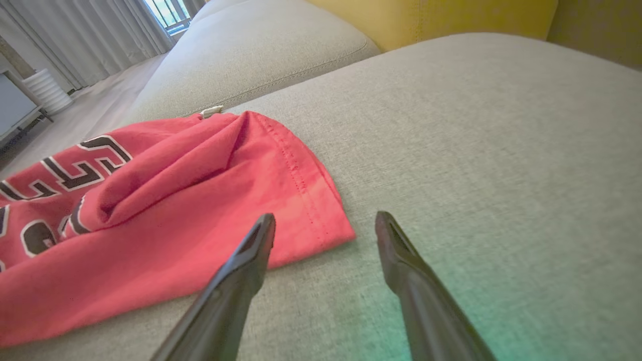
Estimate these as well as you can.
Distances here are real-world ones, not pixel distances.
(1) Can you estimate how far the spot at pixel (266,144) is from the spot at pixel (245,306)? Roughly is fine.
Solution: 12 cm
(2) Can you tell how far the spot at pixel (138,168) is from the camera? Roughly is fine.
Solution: 15 cm
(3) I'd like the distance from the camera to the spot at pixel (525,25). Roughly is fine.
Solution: 42 cm
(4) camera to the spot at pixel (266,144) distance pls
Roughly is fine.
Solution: 17 cm
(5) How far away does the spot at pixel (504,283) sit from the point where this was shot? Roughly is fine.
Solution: 10 cm
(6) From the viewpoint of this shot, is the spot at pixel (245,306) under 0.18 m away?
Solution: yes
